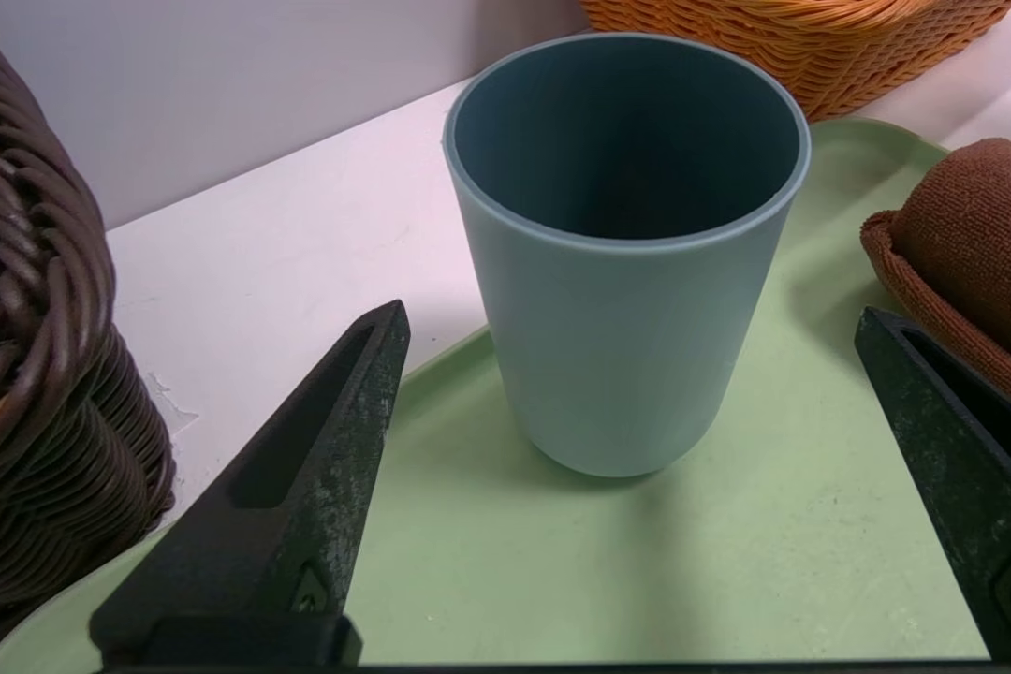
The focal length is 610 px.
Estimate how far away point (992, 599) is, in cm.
8.3
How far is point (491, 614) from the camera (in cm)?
16.5
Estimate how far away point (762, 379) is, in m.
0.209
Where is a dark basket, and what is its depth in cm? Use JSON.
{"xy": [79, 436], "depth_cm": 12.4}
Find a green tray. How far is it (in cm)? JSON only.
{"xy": [757, 555], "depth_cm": 17.2}
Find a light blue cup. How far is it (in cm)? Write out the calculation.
Location: (628, 137)
Edges: (523, 427), (665, 38)
Size in pixels = sqrt((665 - 523)**2 + (427 - 38)**2) = 414 px
Real size ~ 10.7 cm
Depth = focal length * real size / size in pixels = 610 * 10.7 / 414 = 15.8 cm
